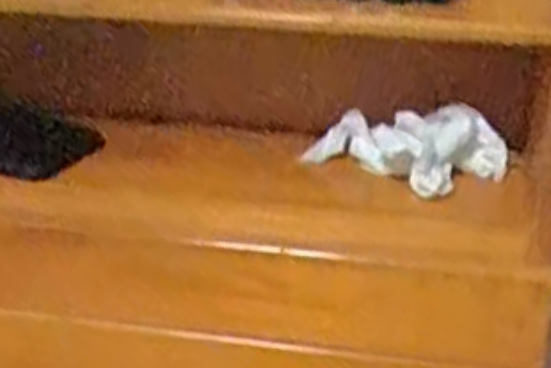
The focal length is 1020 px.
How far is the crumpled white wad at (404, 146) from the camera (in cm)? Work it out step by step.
Opposite edges: (300, 159), (508, 147)
Actual span ≈ 13.2 cm
Span in the image = √((508 − 300)² + (159 − 147)²) = 208 px
Distance from the camera = focal length × actual span / span in the image = 1020 × 13.2 / 208 = 64.7 cm
